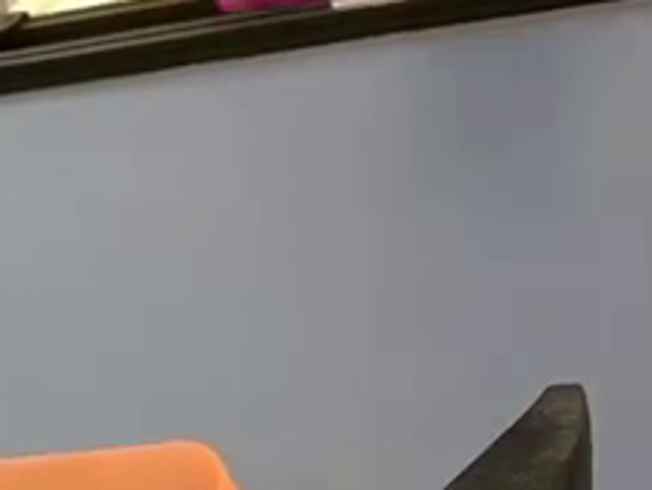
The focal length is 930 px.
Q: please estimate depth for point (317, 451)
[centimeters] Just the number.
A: 33.0
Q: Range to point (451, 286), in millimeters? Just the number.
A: 373
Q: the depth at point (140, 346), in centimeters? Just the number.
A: 41.2
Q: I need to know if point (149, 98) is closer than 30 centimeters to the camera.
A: No
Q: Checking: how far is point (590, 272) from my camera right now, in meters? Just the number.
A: 0.352
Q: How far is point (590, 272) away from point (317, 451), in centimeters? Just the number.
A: 12.4
